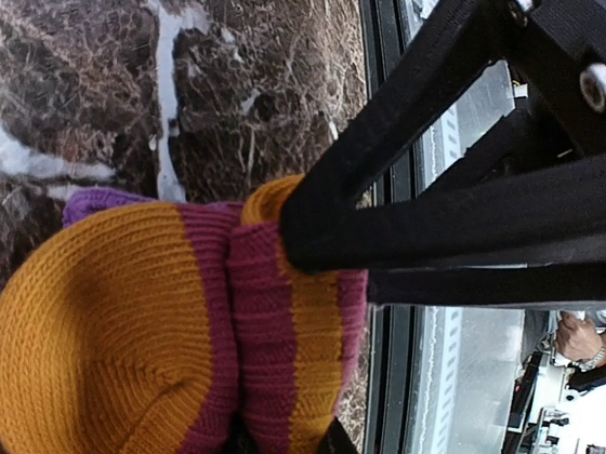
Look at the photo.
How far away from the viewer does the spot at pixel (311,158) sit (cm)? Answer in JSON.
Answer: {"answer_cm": 12.8}
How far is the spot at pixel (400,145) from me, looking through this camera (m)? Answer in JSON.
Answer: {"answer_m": 0.064}
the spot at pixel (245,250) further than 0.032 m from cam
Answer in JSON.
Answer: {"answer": true}
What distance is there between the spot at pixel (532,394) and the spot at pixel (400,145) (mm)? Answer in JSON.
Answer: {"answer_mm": 865}
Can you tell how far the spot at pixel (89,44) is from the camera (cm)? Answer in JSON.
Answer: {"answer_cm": 6.9}
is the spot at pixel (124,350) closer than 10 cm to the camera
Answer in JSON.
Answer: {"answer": true}
